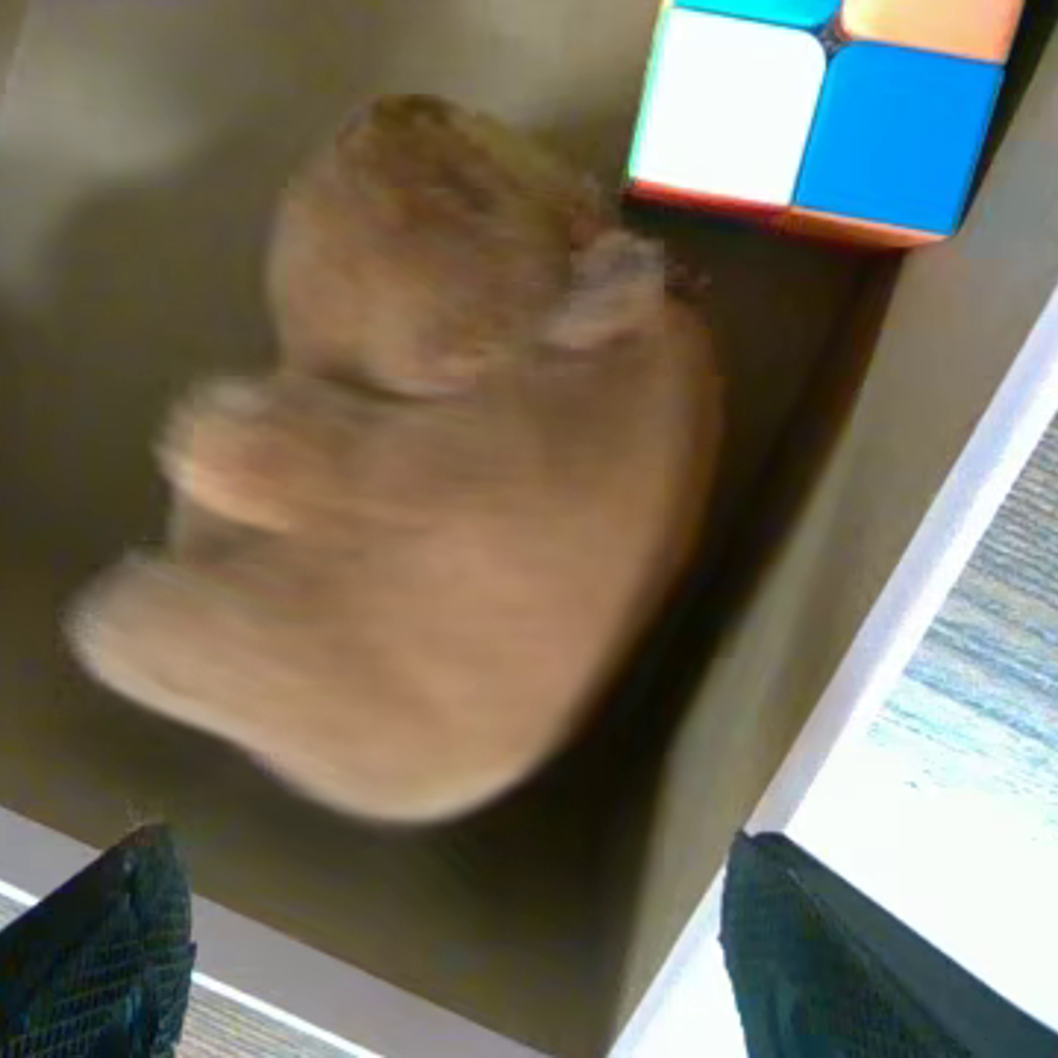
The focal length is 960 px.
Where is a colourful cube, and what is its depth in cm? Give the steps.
Position in the image: (806, 136)
Edges: (650, 69), (985, 130)
Apparent size = √((985 - 650)² + (130 - 69)²) = 341 px
Physical size ≈ 5.0 cm
Distance from the camera = focal length × physical size / apparent size = 960 × 5.0 / 341 = 14.1 cm
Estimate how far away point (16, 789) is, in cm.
14.7
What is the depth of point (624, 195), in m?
0.194
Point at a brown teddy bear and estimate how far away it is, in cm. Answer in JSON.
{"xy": [448, 483], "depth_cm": 13.6}
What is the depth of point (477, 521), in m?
0.137
